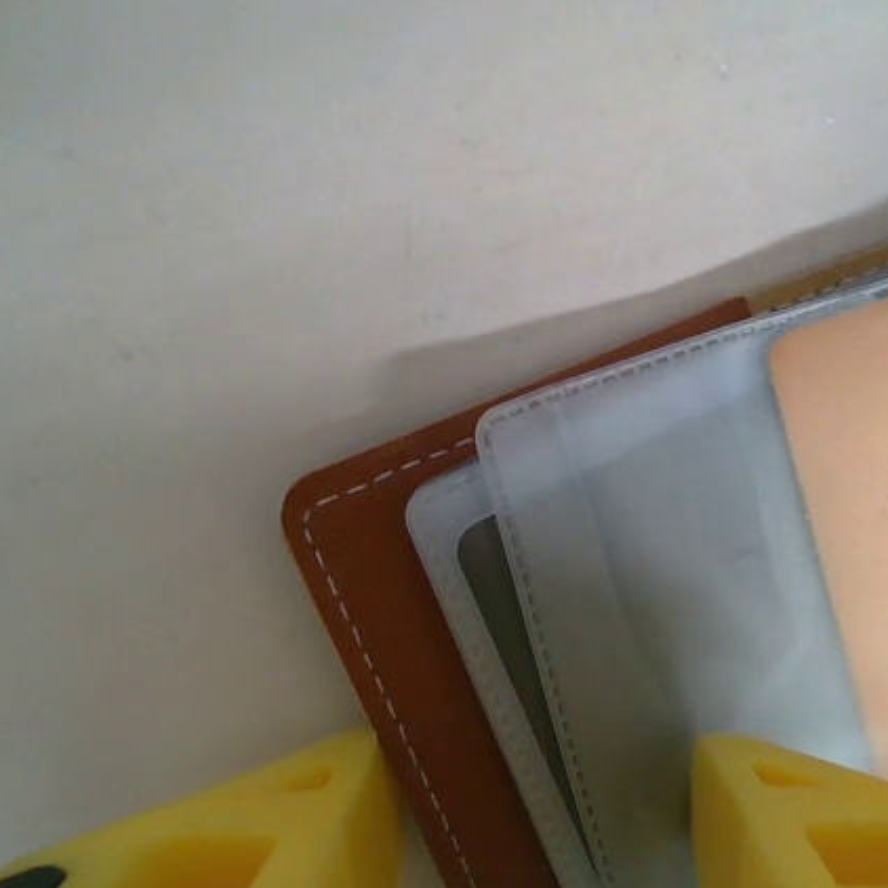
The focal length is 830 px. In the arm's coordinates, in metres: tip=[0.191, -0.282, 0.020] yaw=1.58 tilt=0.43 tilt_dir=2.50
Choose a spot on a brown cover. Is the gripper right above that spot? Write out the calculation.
Brown cover: pixel (384, 596)
Spot straight below the gripper: (547, 776)
Error right in the image: about -0.018 m
Error up in the image: about 0.023 m
Image right, in the arm's axes = (cos(yaw), sin(yaw)) = (cos(1.58), sin(1.58)) = (-0.009, 1.000)
Image up, in the arm's axes = (-sin(yaw), cos(yaw)) = (-1.000, -0.009)
Move = error right * image right + error up * image up = -0.018 * (-0.009, 1.000) + 0.023 * (-1.000, -0.009) = (-0.023, -0.018) m
Target = tip + move = (0.191, -0.282) + (-0.023, -0.018) = (0.168, -0.300) m
Length of the move = sqrt((-0.023)^2 + (-0.018)^2) = 0.029 m
Lined up (within 0.02 m)? 0.029 >= 0.02, so no
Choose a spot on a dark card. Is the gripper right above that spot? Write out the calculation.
Dark card: pixel (489, 596)
Spot straight below the gripper: (547, 776)
Error right in the image: about -0.007 m
Error up in the image: about 0.023 m
Image right, in the arm's axes = (cos(yaw), sin(yaw)) = (cos(1.58), sin(1.58)) = (-0.009, 1.000)
Image up, in the arm's axes = (-sin(yaw), cos(yaw)) = (-1.000, -0.009)
Move = error right * image right + error up * image up = -0.007 * (-0.009, 1.000) + 0.023 * (-1.000, -0.009) = (-0.023, -0.007) m
Target = tip + move = (0.191, -0.282) + (-0.023, -0.007) = (0.168, -0.289) m
Length of the move = sqrt((-0.023)^2 + (-0.007)^2) = 0.024 m
Lined up (within 0.02 m)? 0.024 >= 0.02, so no
